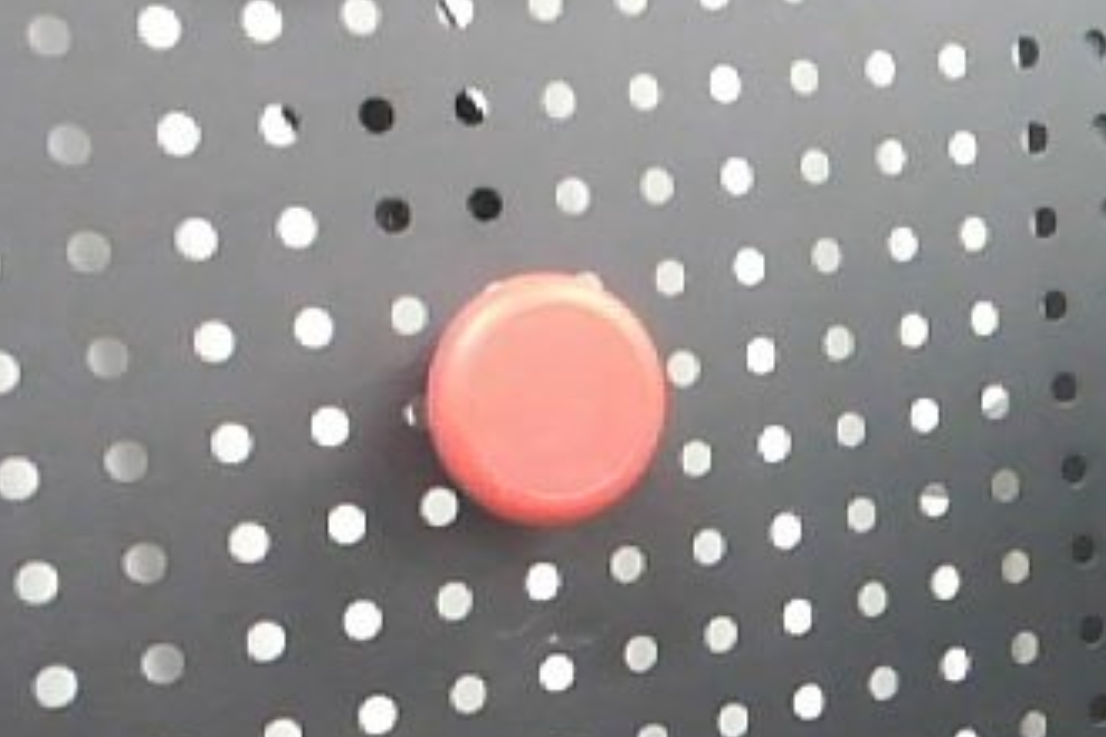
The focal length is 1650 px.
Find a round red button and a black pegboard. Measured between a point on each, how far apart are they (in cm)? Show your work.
Round red button: pixel (544, 373), depth ≈ 25.5 cm
Black pegboard: pixel (51, 132), depth ≈ 24.5 cm
Difference across the image ≈ 8.0 cm
Depth difference = 25.5 − 24.5 = 1.0 cm
Straight-line distance = √(difference across the image² + depth difference²) = √(8.0² + 1.0²) = 8.1 cm
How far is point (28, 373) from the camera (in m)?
0.245
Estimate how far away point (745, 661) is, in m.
0.294
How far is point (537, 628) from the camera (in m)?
0.278
